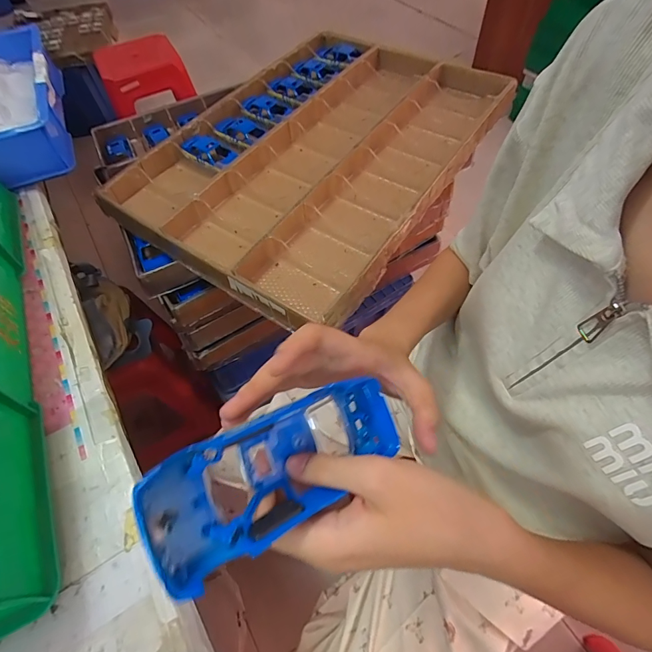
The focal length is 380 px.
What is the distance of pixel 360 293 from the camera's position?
0.519 metres

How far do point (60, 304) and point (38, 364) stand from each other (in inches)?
3.14

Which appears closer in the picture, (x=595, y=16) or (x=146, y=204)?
(x=595, y=16)

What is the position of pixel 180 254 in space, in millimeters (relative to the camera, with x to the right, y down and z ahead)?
(-219, -108, 572)

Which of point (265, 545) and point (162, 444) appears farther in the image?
point (162, 444)

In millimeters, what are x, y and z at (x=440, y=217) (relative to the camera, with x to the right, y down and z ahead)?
(270, -255, 894)

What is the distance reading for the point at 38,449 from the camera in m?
0.349

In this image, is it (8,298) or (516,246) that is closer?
(516,246)

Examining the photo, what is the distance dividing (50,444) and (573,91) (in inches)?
19.77

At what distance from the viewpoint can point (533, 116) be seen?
27.2 cm

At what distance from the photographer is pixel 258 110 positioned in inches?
30.13

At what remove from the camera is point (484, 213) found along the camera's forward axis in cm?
35.0

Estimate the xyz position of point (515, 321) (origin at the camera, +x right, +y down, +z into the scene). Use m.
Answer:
(0.144, -0.004, 0.289)

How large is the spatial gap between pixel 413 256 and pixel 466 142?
0.326 m

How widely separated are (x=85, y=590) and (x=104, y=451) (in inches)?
4.23

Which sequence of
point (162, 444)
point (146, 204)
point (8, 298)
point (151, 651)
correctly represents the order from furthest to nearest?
point (162, 444), point (146, 204), point (8, 298), point (151, 651)

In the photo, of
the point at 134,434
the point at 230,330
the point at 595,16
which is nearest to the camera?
the point at 595,16

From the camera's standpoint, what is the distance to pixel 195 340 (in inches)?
28.55

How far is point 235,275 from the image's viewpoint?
0.512 metres

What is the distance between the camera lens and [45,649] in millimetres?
274

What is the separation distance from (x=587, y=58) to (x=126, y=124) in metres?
0.876

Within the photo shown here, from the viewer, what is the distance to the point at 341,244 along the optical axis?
593 millimetres

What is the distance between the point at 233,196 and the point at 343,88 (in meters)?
0.373
